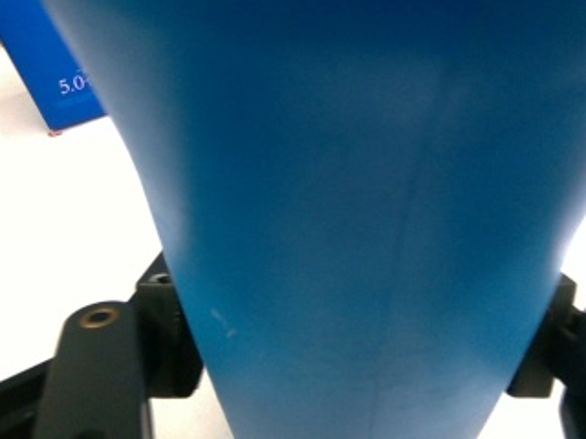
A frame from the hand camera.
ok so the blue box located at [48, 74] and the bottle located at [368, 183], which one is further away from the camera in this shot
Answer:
blue box
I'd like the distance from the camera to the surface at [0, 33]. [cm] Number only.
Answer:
25.5
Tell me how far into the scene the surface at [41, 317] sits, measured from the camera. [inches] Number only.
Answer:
7.3
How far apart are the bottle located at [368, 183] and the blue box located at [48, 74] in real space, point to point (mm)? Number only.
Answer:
317
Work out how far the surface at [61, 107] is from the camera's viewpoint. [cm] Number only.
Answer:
29.6
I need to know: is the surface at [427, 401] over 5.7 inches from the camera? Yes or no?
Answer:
no
